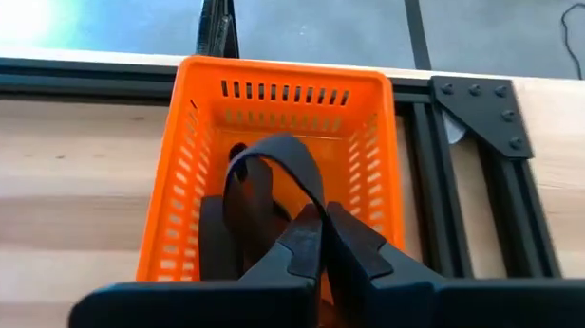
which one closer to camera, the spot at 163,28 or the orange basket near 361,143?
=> the orange basket near 361,143
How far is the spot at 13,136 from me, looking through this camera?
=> around 19.8 centimetres
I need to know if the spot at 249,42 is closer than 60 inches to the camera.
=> yep
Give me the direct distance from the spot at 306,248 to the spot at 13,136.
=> around 22.6 centimetres
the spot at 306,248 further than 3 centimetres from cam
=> yep
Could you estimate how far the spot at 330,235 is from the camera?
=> around 8.6 centimetres
